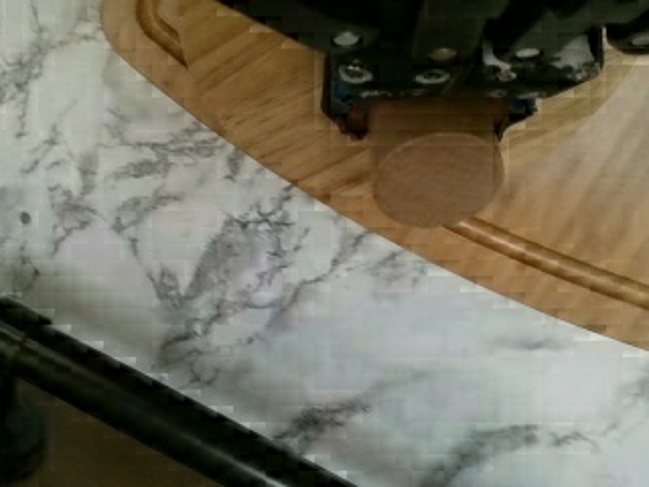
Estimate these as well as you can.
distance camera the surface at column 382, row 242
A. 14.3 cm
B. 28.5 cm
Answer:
B.
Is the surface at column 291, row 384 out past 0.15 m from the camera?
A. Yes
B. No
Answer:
A.
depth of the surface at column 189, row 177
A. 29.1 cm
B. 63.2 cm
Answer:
A.
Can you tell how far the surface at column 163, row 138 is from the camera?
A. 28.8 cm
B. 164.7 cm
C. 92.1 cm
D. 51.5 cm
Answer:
A.
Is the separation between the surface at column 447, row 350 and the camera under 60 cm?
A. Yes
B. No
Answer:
A.
